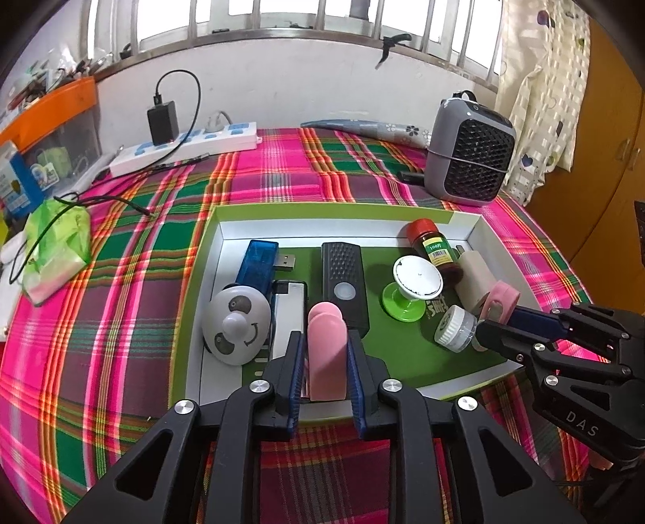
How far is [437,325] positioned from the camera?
6.33 inches

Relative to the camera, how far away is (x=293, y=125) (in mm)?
510

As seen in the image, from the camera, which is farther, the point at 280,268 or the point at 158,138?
the point at 158,138

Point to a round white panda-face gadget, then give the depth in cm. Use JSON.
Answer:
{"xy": [236, 324], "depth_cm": 12.4}

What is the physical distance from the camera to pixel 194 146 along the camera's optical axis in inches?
11.66

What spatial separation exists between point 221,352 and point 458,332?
0.138 metres

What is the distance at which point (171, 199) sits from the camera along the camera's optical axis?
0.764 ft

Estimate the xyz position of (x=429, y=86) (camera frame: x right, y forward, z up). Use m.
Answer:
(0.290, 0.480, 0.503)

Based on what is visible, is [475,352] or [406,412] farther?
[475,352]

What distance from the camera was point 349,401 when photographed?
12.4 centimetres

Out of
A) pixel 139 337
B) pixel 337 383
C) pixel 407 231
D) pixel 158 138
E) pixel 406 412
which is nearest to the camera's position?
pixel 406 412

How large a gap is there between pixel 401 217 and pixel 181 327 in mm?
180

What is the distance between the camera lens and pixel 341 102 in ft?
1.613

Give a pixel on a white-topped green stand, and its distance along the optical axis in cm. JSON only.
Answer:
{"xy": [415, 282], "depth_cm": 14.2}

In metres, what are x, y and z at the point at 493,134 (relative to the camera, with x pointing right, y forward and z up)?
(0.193, 0.197, 0.156)

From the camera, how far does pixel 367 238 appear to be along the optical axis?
0.685 ft

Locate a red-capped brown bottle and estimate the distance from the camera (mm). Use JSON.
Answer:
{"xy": [433, 250], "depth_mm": 167}

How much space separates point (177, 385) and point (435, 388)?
0.143 metres

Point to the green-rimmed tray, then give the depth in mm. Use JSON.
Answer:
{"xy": [210, 258], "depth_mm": 160}

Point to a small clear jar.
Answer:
(457, 329)

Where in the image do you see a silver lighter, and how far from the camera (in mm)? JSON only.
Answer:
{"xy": [288, 318], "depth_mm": 144}

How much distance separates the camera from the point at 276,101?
457 millimetres

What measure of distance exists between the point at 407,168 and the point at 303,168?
0.152 metres
